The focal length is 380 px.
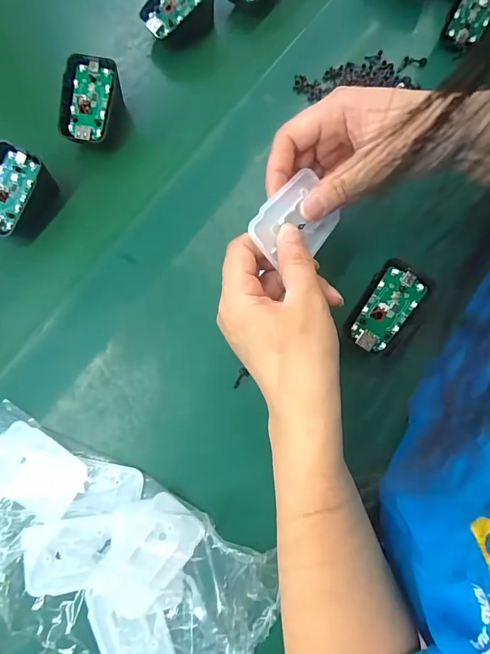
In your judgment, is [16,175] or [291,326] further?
[16,175]

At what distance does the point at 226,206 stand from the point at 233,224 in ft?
0.05

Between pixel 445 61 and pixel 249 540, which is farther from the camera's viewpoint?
pixel 445 61

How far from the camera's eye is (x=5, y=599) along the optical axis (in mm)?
250

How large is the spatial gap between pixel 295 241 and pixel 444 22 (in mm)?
346

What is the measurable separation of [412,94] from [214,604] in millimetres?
340

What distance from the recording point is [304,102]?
354 mm

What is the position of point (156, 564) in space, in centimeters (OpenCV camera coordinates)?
(-5.8, 15.7, 25.1)

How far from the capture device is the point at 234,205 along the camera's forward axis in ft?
1.09

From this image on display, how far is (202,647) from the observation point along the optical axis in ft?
0.79

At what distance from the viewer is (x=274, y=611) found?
0.23 meters

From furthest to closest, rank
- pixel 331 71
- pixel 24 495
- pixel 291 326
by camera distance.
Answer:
1. pixel 331 71
2. pixel 24 495
3. pixel 291 326

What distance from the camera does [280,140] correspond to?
0.23 meters

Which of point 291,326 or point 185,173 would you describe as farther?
point 185,173

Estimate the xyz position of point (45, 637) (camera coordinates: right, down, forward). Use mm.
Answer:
(-131, 203, 248)

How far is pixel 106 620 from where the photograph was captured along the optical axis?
9.84 inches

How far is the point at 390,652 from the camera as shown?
8.25 inches

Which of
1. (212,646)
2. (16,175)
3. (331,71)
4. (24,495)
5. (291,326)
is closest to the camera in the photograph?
(291,326)

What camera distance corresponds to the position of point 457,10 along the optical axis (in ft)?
1.15

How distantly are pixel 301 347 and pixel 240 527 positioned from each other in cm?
14.8

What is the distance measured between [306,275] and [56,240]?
225 millimetres

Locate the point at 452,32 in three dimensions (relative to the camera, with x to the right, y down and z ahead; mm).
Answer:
(200, -283, 365)

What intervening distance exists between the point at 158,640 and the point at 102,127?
38.8 centimetres
